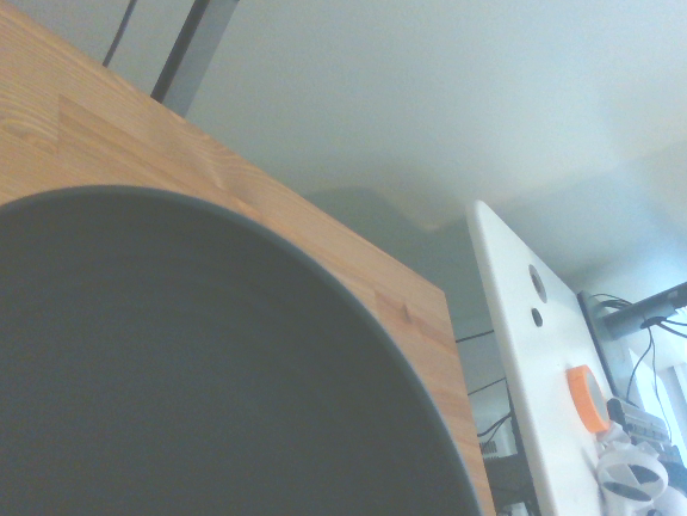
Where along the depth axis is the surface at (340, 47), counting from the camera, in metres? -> Depth: 0.874m.
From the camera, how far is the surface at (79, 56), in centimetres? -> 44.1cm or so.
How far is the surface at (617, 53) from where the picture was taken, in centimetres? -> About 95.3cm from the camera.
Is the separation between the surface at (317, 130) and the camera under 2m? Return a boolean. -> true
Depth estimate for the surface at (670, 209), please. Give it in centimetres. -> Looks like 132.1cm.
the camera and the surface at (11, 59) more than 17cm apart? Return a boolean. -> true
